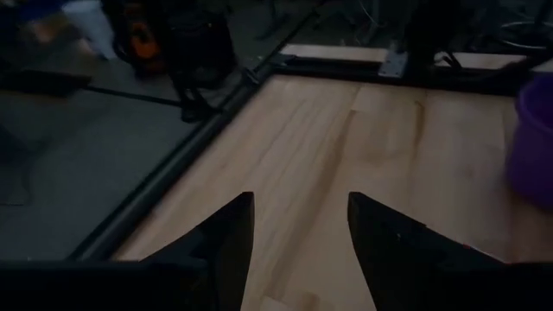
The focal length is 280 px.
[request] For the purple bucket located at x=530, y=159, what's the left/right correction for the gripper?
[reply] 308mm to the right.
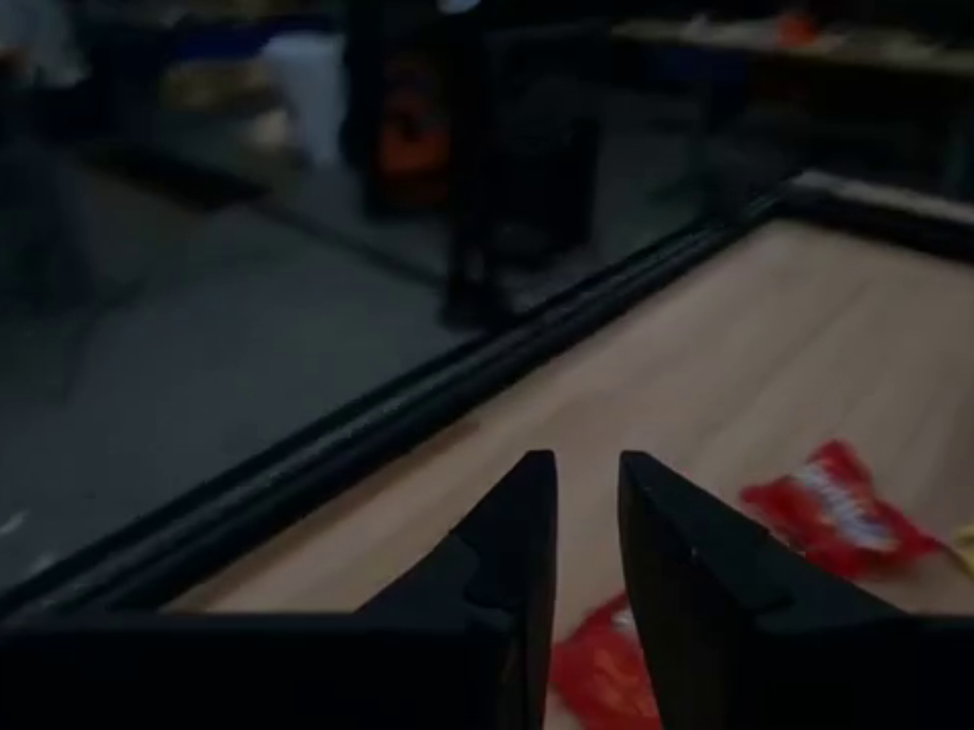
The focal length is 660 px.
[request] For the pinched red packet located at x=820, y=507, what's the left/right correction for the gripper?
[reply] 137mm to the right.
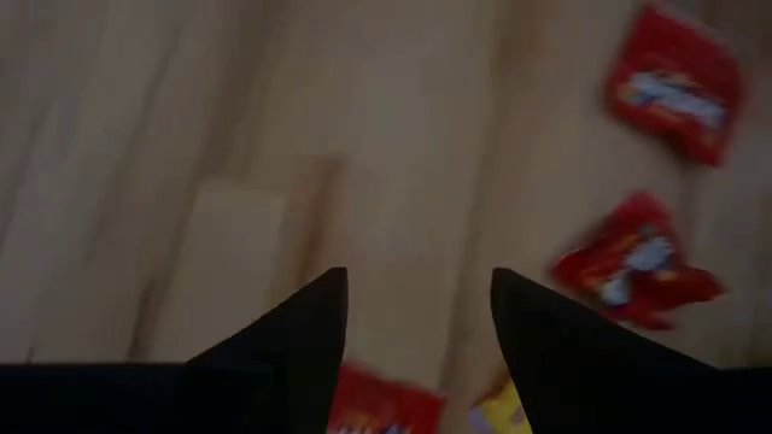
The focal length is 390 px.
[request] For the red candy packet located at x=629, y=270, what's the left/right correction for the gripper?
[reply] 111mm to the right.
